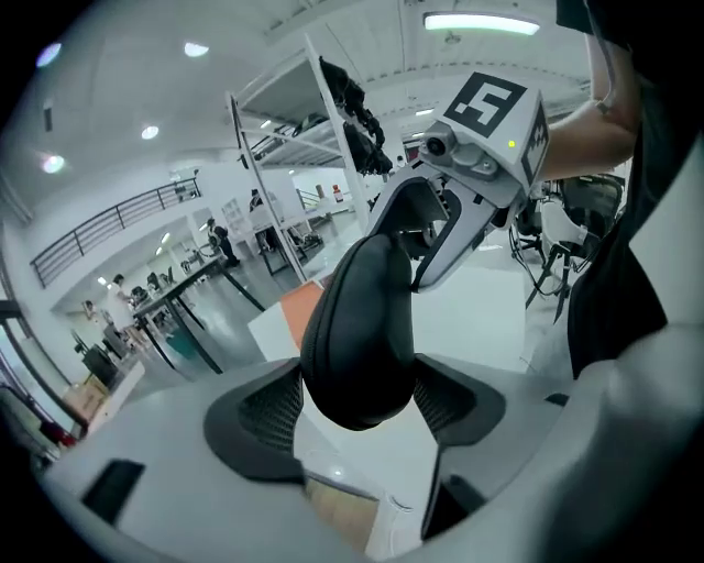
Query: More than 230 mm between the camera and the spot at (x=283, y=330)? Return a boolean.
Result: True
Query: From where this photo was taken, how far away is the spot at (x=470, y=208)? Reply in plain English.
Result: Roughly 119 mm from the viewpoint.
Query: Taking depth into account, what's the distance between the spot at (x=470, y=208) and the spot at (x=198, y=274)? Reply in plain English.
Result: That's roughly 1435 mm.
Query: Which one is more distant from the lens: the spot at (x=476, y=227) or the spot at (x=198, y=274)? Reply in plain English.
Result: The spot at (x=198, y=274) is more distant.
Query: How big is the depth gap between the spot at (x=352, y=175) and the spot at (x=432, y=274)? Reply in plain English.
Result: The spot at (x=352, y=175) is farther by 584 mm.
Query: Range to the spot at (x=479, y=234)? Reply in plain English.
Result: Looks like 116 mm.
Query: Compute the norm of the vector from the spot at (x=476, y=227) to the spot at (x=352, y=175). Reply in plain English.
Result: Best guess: 759 mm.
